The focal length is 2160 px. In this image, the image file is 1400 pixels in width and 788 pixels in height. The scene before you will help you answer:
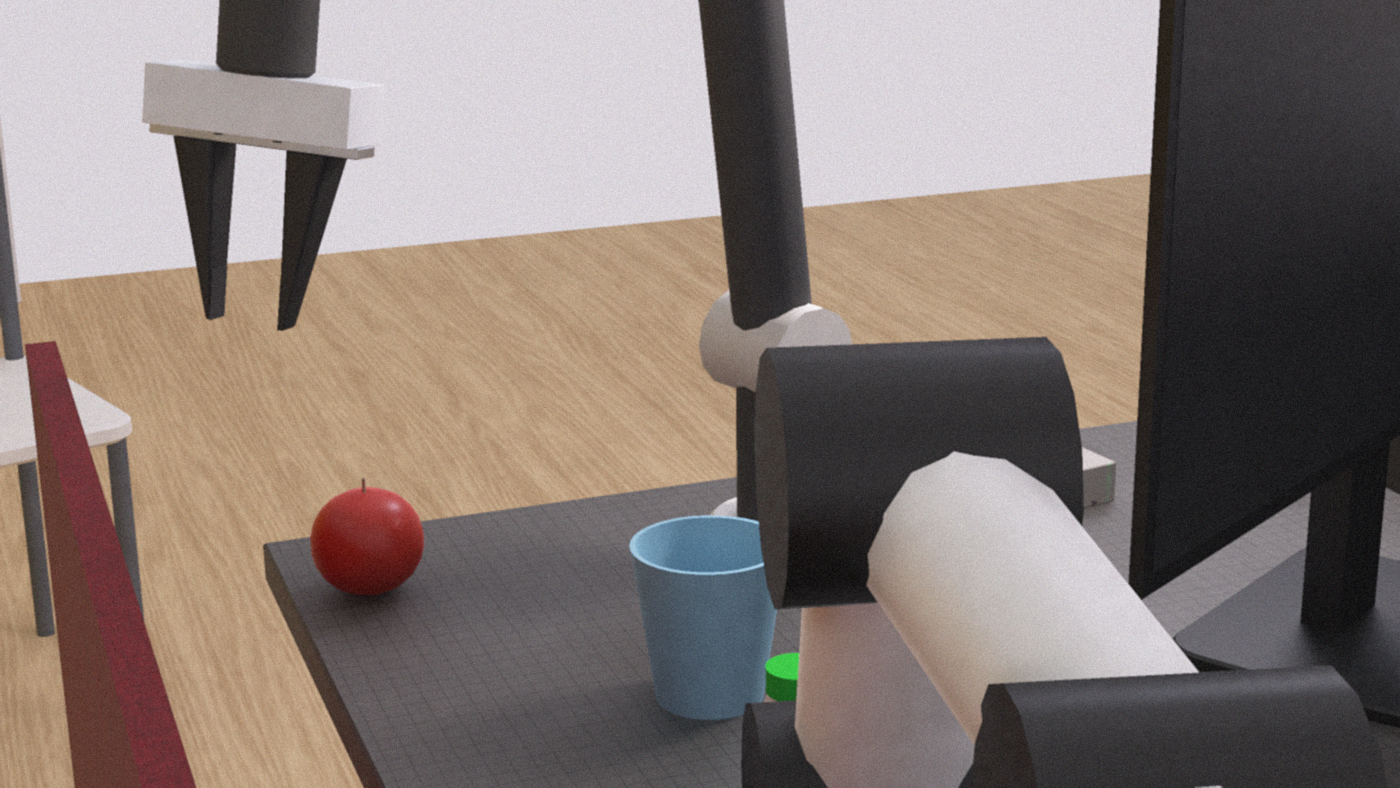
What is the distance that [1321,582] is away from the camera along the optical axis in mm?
1325

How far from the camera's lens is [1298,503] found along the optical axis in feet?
5.137

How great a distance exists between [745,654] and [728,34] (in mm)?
379

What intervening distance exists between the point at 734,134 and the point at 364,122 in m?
0.292

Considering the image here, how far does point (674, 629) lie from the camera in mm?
1225

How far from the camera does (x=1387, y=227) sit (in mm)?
1237

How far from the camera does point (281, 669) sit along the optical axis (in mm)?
3302

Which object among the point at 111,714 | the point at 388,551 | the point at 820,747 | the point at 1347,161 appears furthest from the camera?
the point at 388,551

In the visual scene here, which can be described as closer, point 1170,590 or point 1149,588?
point 1149,588

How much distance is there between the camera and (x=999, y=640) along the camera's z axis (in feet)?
2.423

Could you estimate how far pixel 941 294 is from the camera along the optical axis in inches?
209.13

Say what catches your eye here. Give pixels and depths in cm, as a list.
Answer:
- cup (704,613): 121.5 cm

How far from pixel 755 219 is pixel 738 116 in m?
0.068

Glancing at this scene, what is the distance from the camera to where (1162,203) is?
1020 mm

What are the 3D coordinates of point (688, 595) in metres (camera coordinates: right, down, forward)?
(-0.006, 0.113, 1.211)

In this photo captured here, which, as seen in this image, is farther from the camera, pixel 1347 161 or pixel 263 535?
pixel 263 535

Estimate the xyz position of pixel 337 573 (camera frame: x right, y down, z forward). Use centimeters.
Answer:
(-23.5, 11.6, 139.6)

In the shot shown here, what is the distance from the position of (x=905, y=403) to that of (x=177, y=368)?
4.184 meters
